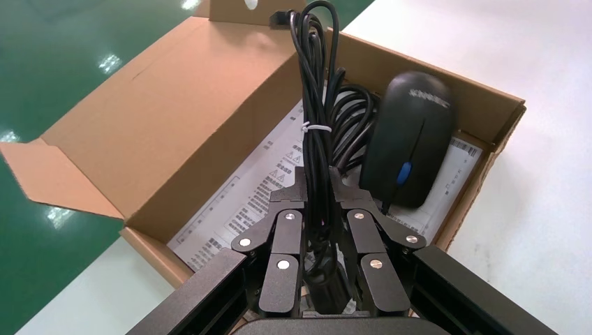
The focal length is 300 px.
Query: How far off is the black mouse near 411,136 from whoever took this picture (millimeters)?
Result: 214 millimeters
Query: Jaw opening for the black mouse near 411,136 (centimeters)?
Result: 5.4 centimeters
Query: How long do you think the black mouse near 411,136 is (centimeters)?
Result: 9.9 centimeters
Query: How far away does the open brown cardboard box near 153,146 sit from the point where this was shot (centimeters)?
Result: 25.9 centimeters
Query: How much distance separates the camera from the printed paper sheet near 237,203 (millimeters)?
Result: 268 millimeters
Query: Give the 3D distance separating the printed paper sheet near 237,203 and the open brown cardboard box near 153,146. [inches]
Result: 3.4 inches
